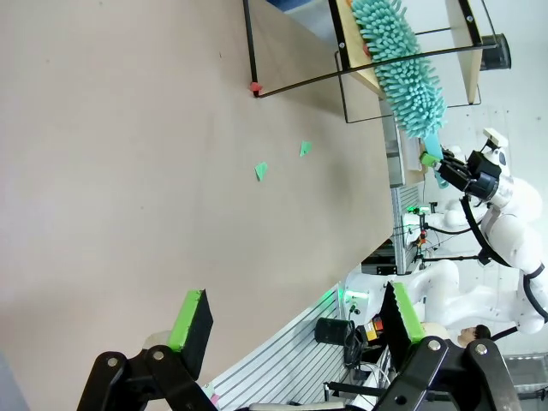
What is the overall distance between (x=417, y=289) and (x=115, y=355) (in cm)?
100.7

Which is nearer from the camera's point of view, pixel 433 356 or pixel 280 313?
pixel 433 356

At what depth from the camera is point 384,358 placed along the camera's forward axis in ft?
3.714

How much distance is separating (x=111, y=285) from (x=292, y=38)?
1.874 feet

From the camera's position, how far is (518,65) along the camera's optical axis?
7.378 feet

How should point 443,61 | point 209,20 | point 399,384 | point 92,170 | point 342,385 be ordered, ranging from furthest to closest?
point 443,61 > point 342,385 > point 209,20 > point 92,170 > point 399,384

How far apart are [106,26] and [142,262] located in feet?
0.837

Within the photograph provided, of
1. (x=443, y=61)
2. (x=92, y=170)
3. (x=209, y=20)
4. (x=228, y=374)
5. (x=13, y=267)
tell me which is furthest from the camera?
(x=443, y=61)

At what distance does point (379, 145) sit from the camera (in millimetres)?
1061

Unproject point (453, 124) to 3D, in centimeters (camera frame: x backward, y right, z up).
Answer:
(-288.6, 194.0, 92.5)

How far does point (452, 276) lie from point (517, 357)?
3.501 metres

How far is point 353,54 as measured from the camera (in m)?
0.387

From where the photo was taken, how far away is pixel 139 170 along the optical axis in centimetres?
29.6

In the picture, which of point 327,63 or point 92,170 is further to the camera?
point 327,63

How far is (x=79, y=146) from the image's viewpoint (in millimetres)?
241

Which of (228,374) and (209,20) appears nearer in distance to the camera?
(209,20)

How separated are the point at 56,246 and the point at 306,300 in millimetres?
441

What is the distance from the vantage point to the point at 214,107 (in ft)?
1.283

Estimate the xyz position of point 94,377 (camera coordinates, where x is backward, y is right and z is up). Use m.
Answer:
(-0.081, -0.060, -0.056)

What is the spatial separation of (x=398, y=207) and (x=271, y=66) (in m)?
1.746

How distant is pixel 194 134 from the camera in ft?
1.187

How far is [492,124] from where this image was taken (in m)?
2.622

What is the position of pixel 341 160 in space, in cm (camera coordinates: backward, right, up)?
(-74.2, 16.4, 12.1)
